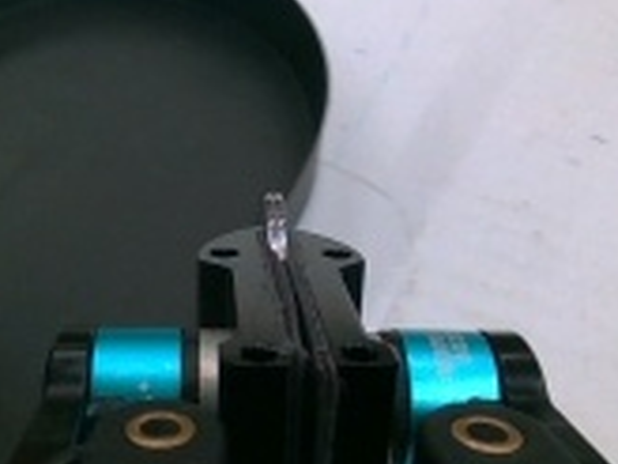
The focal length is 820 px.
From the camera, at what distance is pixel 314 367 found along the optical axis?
0.271ft

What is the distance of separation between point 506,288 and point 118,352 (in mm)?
195

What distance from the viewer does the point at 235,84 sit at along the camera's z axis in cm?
29.8

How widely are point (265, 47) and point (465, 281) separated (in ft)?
0.379

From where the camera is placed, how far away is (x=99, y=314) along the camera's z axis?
240mm

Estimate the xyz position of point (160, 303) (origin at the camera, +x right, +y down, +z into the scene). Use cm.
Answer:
(-4.6, 2.2, 24.4)

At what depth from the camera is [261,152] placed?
0.924 feet

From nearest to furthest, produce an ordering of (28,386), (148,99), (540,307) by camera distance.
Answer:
(28,386) → (540,307) → (148,99)

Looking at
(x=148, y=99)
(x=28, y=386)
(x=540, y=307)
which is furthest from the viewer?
(x=148, y=99)

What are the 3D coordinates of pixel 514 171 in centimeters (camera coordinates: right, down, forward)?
(6.8, -2.0, 28.9)

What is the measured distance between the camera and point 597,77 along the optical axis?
1.047 ft

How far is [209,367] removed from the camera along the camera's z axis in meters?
0.085

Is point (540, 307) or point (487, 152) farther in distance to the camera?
point (487, 152)

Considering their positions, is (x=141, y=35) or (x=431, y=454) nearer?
(x=431, y=454)

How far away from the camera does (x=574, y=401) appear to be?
24.4 cm

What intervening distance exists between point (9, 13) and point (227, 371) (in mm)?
265

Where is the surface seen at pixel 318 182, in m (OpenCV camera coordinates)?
(0.002, -0.016, 0.278)

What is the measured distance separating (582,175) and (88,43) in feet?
0.595

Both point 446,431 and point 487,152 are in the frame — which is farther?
point 487,152

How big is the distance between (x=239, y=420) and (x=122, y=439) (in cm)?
1.6

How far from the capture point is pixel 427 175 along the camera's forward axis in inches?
11.20

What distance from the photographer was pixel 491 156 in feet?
0.959
